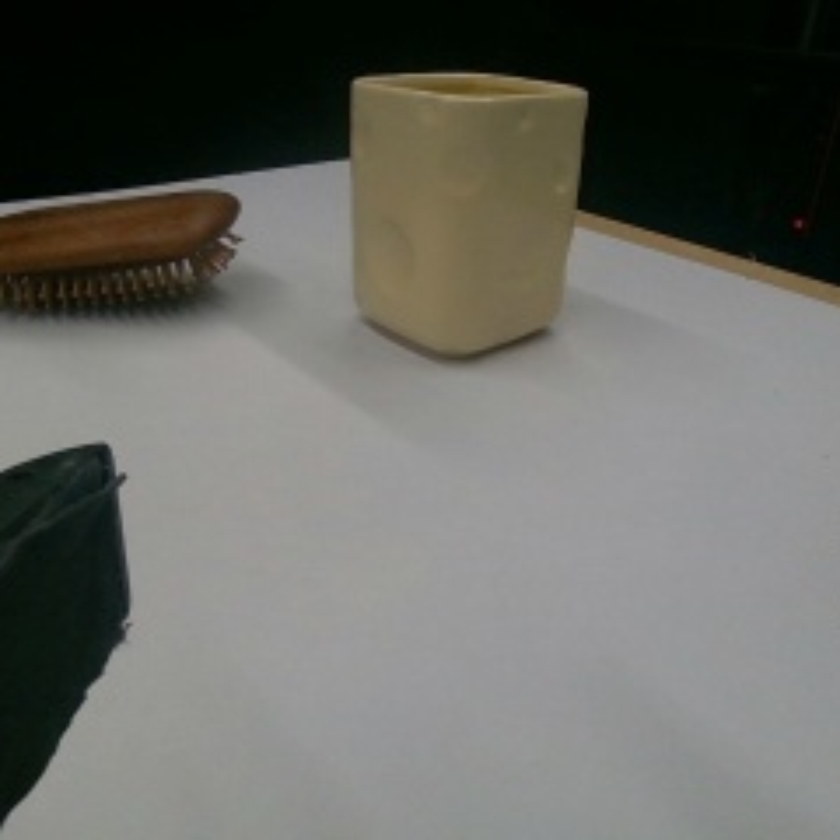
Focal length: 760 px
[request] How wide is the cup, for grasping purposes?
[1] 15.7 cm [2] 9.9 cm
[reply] 2
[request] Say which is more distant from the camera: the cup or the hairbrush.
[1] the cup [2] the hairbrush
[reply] 2
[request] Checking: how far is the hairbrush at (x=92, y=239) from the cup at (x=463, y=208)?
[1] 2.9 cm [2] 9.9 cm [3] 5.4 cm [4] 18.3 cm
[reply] 4
